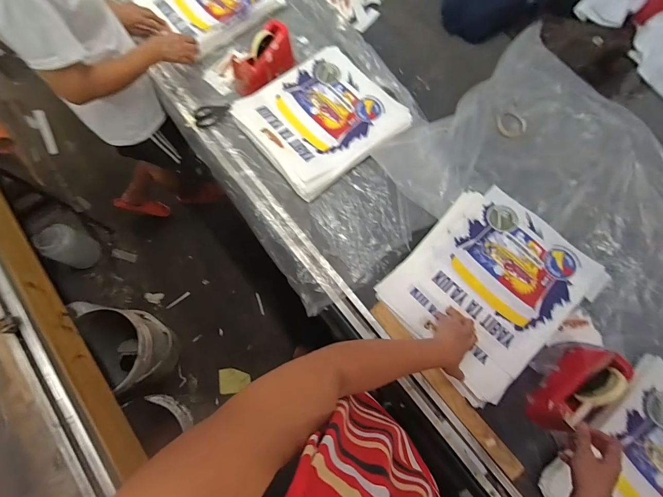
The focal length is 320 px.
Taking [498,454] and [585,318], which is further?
[585,318]

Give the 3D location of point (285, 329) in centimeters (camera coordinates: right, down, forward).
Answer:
(-21.5, 38.2, 152.6)

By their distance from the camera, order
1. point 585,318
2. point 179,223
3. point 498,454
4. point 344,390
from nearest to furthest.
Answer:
point 344,390
point 498,454
point 585,318
point 179,223

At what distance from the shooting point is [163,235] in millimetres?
1723

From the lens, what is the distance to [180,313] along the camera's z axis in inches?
61.38

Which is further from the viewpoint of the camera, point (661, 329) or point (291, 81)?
point (291, 81)

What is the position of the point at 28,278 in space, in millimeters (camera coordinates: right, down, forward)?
(-750, 73, 801)

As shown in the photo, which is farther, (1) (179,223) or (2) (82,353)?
(1) (179,223)

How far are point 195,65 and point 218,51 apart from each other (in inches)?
4.36

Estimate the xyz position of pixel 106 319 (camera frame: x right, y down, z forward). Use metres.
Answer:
(-0.958, 0.304, 1.382)

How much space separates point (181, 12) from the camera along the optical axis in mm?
1057

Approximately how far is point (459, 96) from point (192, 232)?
1.391 meters

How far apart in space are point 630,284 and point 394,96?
2.501ft

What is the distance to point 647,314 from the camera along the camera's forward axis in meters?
0.727

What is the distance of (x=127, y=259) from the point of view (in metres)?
1.668

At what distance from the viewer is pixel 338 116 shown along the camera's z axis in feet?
3.050

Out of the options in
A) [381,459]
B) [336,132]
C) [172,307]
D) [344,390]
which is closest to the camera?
[381,459]

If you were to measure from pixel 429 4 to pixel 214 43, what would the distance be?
717 mm

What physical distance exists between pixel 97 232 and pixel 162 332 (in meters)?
0.733

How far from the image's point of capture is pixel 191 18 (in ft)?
3.455

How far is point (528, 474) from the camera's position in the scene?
667 millimetres

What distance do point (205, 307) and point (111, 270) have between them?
0.526m

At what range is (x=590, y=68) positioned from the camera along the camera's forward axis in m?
1.129
